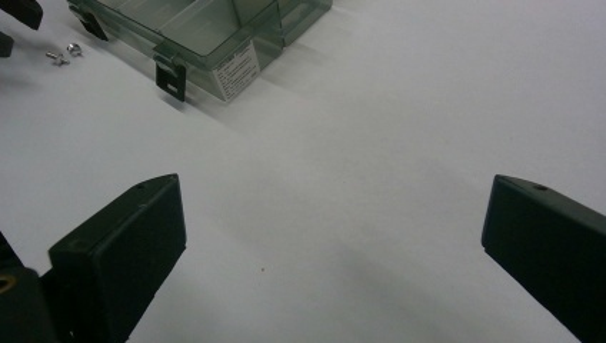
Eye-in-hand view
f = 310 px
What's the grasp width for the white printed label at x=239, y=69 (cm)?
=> 3.4 cm
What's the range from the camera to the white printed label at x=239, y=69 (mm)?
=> 203 mm
